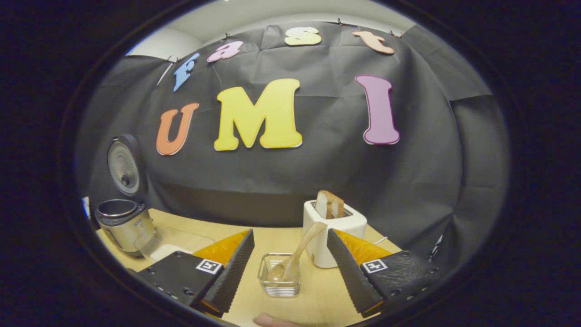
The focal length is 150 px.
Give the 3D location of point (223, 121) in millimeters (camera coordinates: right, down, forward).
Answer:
(-259, -254, 523)

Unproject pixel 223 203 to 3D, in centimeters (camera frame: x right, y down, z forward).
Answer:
(-26.1, 11.8, 55.2)

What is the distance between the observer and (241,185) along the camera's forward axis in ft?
1.74

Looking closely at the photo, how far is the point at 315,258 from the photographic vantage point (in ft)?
1.02

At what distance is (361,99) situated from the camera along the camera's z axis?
41.0 cm

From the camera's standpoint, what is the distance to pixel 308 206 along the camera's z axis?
1.402ft

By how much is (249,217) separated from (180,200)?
380 mm

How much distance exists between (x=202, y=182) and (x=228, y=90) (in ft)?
1.53

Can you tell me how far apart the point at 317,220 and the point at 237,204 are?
0.35 meters

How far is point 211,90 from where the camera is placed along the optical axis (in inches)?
20.89

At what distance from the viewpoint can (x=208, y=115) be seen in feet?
1.76

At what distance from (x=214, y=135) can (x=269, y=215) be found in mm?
426

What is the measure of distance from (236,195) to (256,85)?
1.658 feet

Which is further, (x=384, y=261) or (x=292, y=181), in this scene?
(x=292, y=181)

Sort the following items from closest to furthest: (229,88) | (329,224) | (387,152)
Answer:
(329,224)
(387,152)
(229,88)

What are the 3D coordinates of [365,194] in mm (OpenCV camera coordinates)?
(282, 70, 490)

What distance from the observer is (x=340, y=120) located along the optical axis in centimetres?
44.5

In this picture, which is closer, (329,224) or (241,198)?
(329,224)

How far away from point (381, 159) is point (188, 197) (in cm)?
81.8

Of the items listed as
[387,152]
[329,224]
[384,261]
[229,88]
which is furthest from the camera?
[229,88]

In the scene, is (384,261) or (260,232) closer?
(384,261)

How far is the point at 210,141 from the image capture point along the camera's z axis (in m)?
0.54

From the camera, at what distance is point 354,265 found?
0.07 meters
